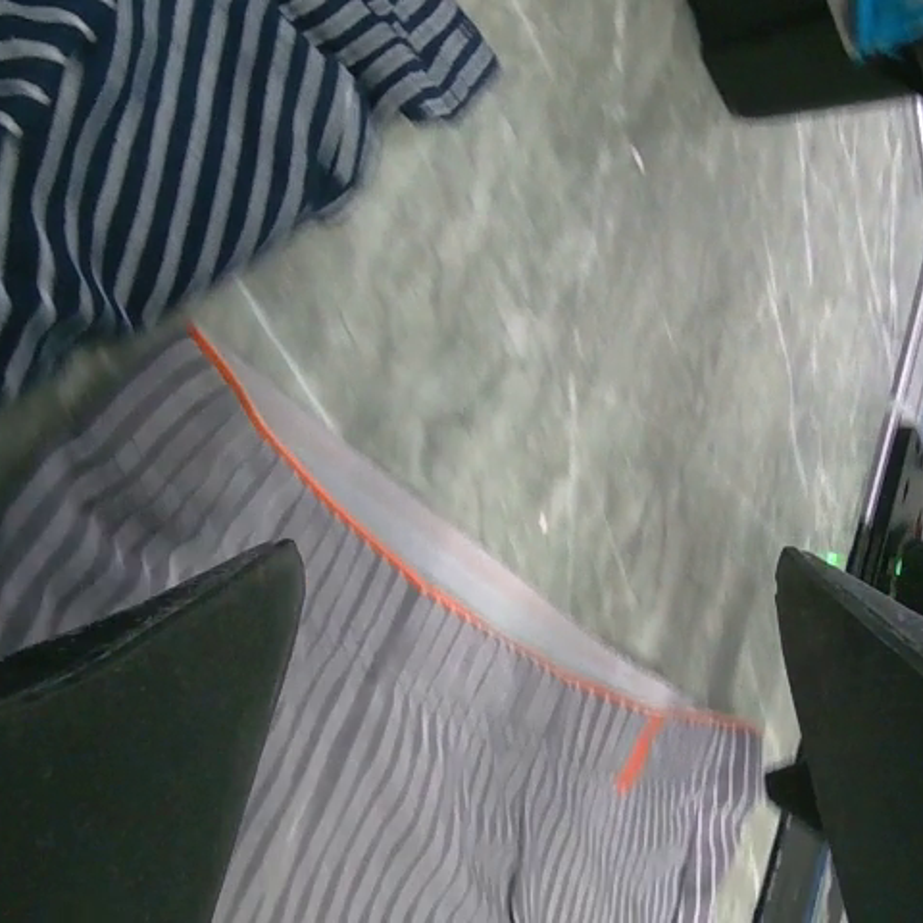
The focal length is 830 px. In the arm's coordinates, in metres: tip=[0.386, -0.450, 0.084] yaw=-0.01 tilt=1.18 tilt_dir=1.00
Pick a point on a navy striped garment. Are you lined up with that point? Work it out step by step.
Navy striped garment: at (35, 158)
Spot straight below the gripper: (313, 543)
Error right in the picture ≈ -0.065 m
Error up in the picture ≈ 0.064 m
Picture right, in the arm's axes = (cos(yaw), sin(yaw)) = (cos(-0.01), sin(-0.01)) = (1.000, -0.010)
Picture up, in the arm's axes = (-sin(yaw), cos(yaw)) = (0.010, 1.000)
Move = error right · picture right + error up · picture up = -0.065 · (1.000, -0.010) + 0.064 · (0.010, 1.000) = (-0.064, 0.065) m
Goal = tip + move = (0.386, -0.450) + (-0.064, 0.065) = (0.322, -0.385) m
Length of the move = √((-0.064)² + 0.065²) = 0.091 m
Lined up (within 0.02 m)? 0.091 ≥ 0.02, so no
